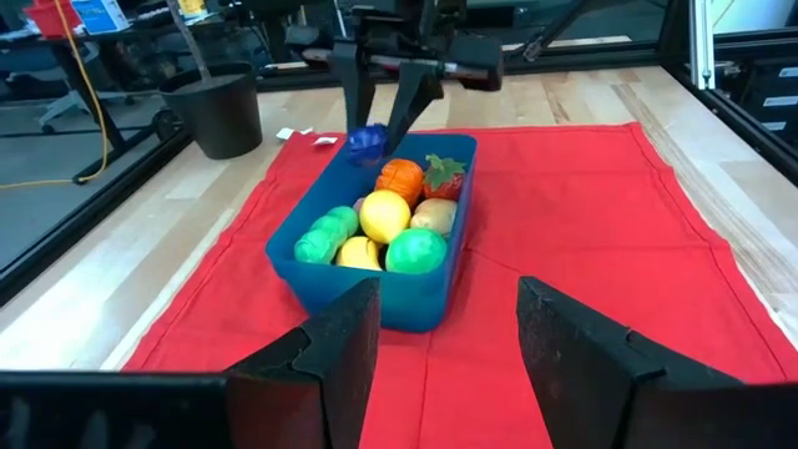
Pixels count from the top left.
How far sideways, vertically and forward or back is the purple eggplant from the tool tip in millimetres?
left by 42, up by 8, forward by 229
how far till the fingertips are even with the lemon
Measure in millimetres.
216
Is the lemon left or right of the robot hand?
left
